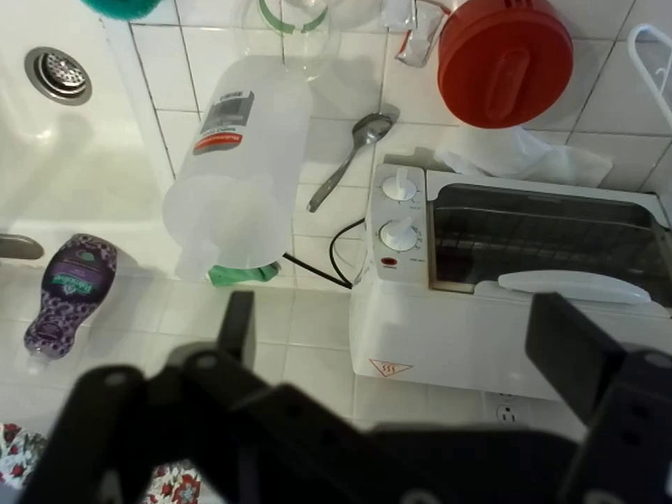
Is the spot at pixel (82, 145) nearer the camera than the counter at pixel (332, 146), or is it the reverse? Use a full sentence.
Between the spot at pixel (82, 145) and the counter at pixel (332, 146), the one closer to the camera is the counter at pixel (332, 146).
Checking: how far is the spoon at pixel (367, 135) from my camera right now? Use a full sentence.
Relative to the camera, the spoon at pixel (367, 135) sits at a depth of 61.6 centimetres.
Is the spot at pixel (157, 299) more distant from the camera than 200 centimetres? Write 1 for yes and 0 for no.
0
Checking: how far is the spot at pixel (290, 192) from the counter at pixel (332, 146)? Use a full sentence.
The vector from the spot at pixel (290, 192) to the counter at pixel (332, 146) has a length of 18.6 centimetres.
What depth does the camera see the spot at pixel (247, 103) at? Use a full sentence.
The spot at pixel (247, 103) has a depth from the camera of 50.6 centimetres.
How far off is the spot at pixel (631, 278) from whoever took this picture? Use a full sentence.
The spot at pixel (631, 278) lies at roughly 64.9 centimetres from the camera.
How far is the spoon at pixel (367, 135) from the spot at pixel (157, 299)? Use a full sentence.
A straight line from the spoon at pixel (367, 135) to the spot at pixel (157, 299) would be 50.2 centimetres long.
